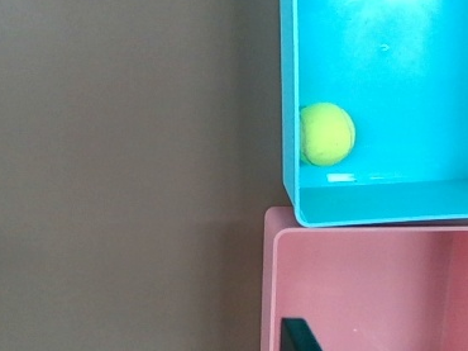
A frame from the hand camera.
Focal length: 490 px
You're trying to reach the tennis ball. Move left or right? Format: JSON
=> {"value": "right"}
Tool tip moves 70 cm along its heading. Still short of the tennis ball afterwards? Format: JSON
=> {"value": false}
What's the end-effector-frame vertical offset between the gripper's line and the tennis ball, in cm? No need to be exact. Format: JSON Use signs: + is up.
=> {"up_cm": 4}
